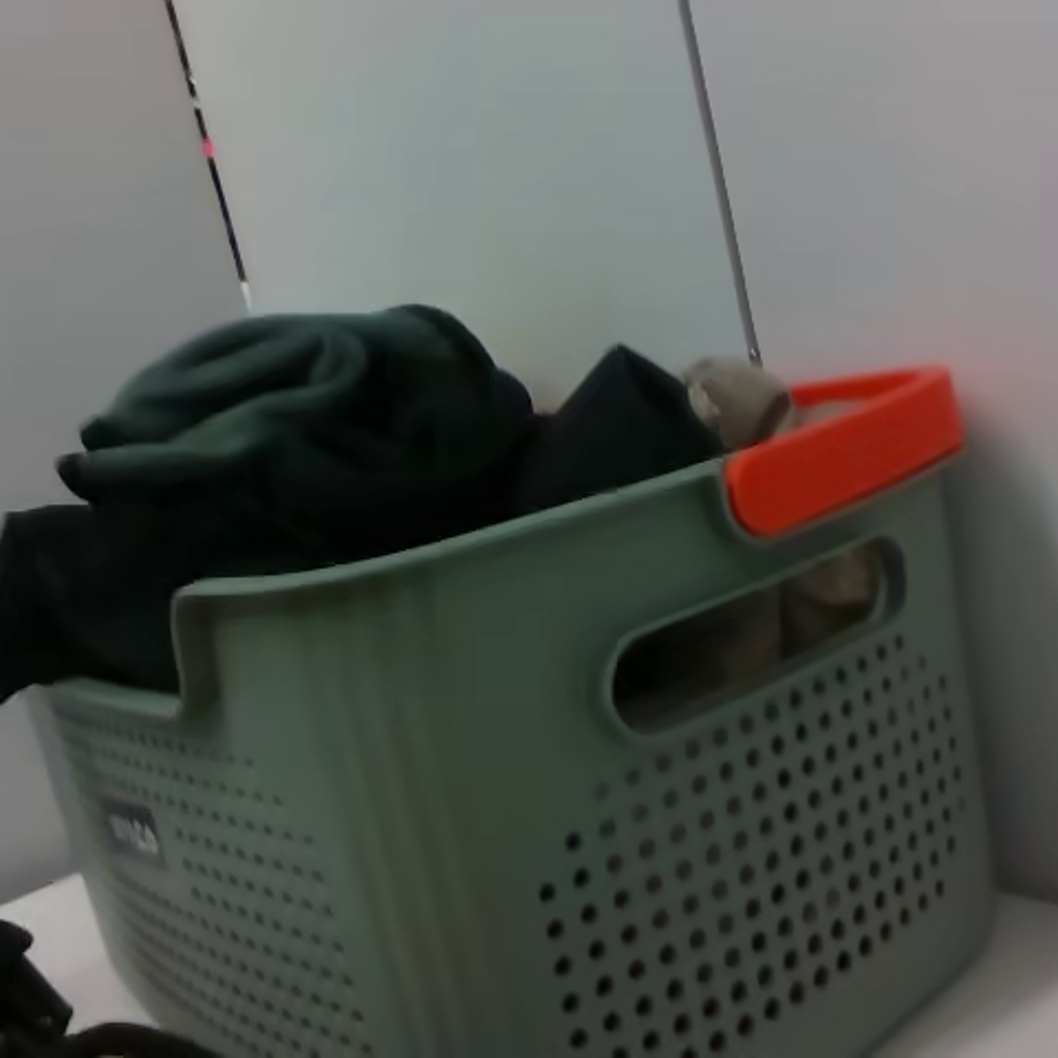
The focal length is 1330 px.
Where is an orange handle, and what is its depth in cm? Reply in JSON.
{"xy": [849, 439], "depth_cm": 40.3}
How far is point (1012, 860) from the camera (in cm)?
51.5
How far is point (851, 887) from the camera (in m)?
0.43
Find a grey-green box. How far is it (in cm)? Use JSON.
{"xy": [653, 836], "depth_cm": 37.8}
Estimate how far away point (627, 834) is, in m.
0.37
